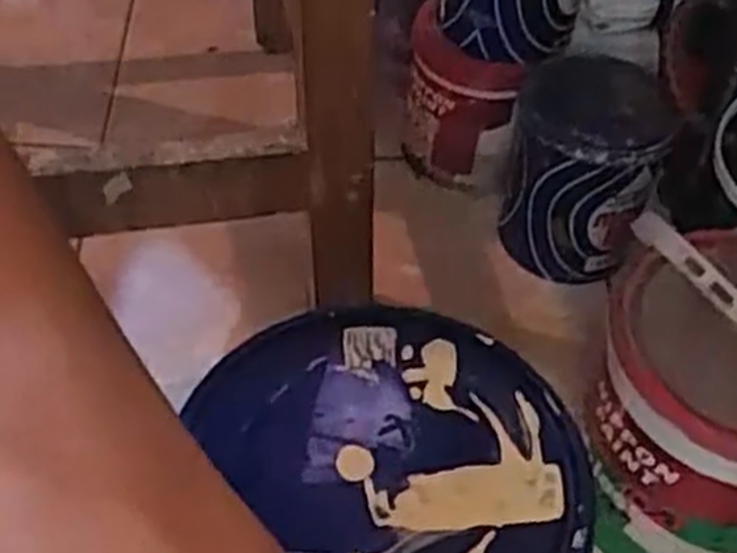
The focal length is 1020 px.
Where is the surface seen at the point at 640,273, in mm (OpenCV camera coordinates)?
(148, -2, 545)

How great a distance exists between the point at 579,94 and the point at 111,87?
15.61 inches

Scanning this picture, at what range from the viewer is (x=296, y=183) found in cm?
59.6

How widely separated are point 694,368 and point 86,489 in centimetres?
38.0

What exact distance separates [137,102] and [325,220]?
0.31 metres

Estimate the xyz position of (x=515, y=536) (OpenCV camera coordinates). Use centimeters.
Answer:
(5.9, 10.4, 40.8)

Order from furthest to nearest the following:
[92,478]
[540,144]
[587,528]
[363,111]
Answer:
[540,144], [363,111], [587,528], [92,478]

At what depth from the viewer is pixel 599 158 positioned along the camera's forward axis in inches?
25.62

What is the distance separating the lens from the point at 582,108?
27.03 inches

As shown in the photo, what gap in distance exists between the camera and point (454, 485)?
1.376 feet

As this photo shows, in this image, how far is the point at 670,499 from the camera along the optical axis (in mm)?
538

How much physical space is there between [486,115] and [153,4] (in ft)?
1.48

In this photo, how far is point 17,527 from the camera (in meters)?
0.19

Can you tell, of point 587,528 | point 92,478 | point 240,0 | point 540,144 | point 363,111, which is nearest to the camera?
point 92,478

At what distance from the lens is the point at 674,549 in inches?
22.21

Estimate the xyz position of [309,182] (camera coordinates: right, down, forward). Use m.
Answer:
(-0.034, -0.055, 0.596)

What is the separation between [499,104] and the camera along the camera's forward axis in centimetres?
72.1

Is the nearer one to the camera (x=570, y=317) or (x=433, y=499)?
(x=433, y=499)

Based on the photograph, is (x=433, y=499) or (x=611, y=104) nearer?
(x=433, y=499)

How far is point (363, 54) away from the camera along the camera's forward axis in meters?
0.54

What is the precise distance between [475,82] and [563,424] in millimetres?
349

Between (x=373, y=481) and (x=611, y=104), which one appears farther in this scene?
(x=611, y=104)

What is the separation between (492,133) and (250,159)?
23.3 cm
